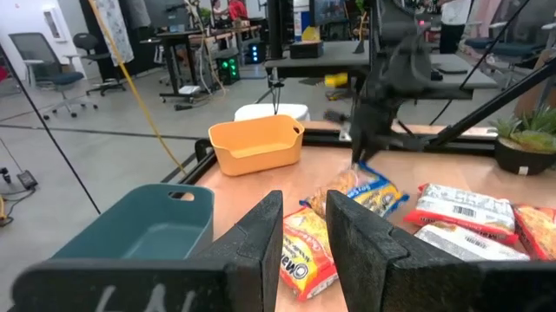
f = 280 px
**Estimate the distance between the camera and the spot at (479, 122).**
The spot at (479, 122) has a depth from the camera of 23.0 inches.

**Estimate the distance between the camera and the spot at (542, 123).**
The spot at (542, 123) has a depth from the camera of 20.8 inches.

**Estimate the distance between the camera and the spot at (153, 96).**
The spot at (153, 96) has a depth from the camera of 180.3 inches.

**Estimate the distance between the camera and the spot at (240, 175).**
The spot at (240, 175) has a depth from the camera of 24.1 inches.

**Estimate the distance between the camera and the spot at (297, 159).**
The spot at (297, 159) has a depth from the camera of 25.1 inches.

**Estimate the distance between the camera and the spot at (270, 35).**
The spot at (270, 35) has a depth from the camera of 41.5 inches.

**So how far is the spot at (270, 35) from the spot at (139, 18)?**
The spot at (270, 35) and the spot at (139, 18) are 197.9 inches apart.

